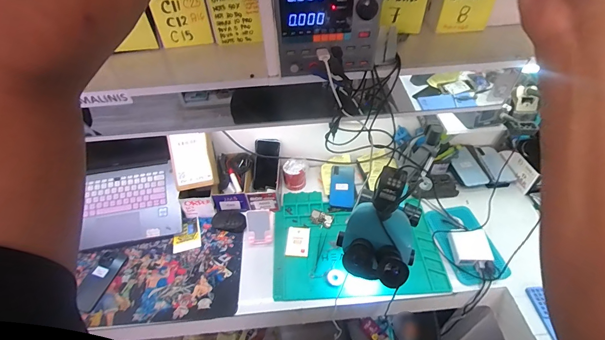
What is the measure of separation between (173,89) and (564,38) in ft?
1.646

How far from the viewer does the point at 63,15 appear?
0.599 feet

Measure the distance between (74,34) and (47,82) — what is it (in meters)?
0.035

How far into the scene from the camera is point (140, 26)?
0.548 m

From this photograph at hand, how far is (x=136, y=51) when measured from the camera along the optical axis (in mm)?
574

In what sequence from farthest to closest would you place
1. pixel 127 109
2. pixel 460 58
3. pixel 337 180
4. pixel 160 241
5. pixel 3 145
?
pixel 337 180 → pixel 160 241 → pixel 460 58 → pixel 127 109 → pixel 3 145

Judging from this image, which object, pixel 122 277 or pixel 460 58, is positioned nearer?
pixel 460 58

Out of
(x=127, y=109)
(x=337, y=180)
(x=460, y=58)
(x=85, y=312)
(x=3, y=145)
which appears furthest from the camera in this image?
(x=337, y=180)

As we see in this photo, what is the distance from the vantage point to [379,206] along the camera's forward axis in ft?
1.838

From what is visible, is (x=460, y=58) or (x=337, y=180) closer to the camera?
(x=460, y=58)

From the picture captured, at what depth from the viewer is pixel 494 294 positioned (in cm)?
86.2

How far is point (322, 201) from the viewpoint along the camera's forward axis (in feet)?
3.236

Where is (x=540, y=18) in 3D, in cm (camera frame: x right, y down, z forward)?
(15.9, -10.1, 20.8)

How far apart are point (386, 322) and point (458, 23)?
1047 millimetres

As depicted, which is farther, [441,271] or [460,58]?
[441,271]

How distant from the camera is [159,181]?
963mm

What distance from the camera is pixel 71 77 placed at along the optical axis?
210mm

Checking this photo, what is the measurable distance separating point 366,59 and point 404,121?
58.1 centimetres

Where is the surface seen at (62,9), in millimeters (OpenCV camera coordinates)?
(-139, -93, 181)

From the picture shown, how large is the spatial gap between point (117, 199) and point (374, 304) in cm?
80.8

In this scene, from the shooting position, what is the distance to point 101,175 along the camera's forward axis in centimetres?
94.4

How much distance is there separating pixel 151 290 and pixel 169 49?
1.992 feet

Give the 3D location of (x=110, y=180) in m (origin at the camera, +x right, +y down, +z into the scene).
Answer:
(-0.583, 0.031, 0.945)
